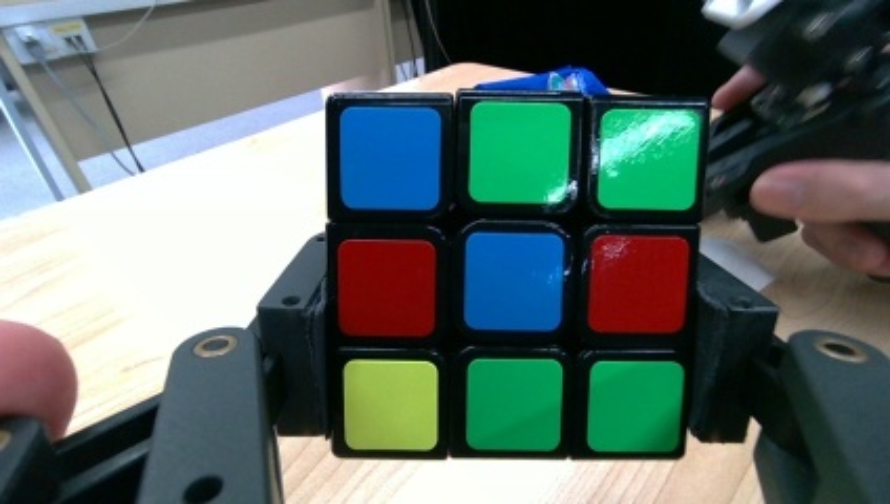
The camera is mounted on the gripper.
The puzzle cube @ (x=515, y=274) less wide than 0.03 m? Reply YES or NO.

NO

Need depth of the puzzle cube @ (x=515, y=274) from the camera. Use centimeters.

7.4

